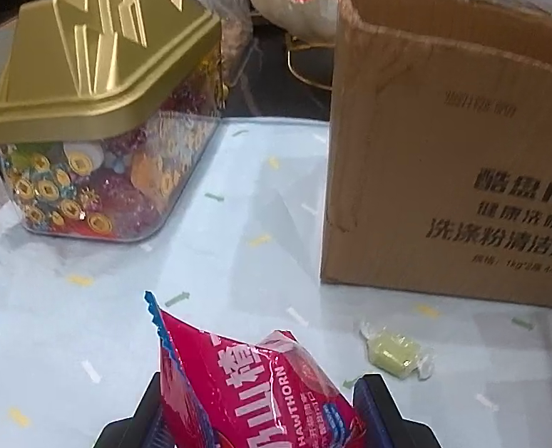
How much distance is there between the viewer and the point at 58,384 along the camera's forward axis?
196 millimetres

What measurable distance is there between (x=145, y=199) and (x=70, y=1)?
0.14m

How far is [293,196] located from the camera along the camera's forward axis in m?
0.32

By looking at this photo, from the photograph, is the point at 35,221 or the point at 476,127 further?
the point at 35,221

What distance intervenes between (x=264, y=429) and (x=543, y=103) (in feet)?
0.55

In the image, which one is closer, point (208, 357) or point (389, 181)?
point (208, 357)

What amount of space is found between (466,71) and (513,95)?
0.92 inches

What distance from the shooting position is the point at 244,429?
73mm

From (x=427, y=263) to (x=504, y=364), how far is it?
72 mm

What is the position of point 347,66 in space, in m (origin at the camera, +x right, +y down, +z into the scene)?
(0.029, -0.063, 0.167)

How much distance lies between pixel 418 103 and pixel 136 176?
16.9cm

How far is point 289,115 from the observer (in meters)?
0.42

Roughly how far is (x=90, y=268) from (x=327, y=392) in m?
0.21

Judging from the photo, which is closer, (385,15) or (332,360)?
(332,360)

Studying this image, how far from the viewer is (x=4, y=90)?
0.741ft

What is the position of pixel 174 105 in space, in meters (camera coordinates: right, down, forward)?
(-0.067, -0.080, 0.282)

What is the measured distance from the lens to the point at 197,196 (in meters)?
0.31

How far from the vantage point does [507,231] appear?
20.4 centimetres

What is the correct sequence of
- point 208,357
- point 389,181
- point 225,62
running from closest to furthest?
point 208,357, point 389,181, point 225,62

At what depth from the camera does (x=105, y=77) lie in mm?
221

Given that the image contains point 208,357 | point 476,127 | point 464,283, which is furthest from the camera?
point 464,283

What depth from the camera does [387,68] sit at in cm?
16.1

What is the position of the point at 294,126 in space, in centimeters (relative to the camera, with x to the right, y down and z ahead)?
(1.7, -9.0, 39.7)
